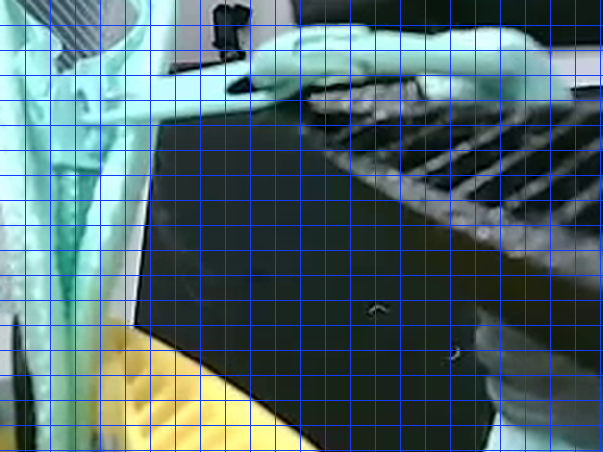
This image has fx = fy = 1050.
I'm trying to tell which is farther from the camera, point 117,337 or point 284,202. point 284,202
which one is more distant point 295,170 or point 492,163 point 295,170
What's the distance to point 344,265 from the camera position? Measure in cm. 44.2
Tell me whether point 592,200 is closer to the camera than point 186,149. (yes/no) yes
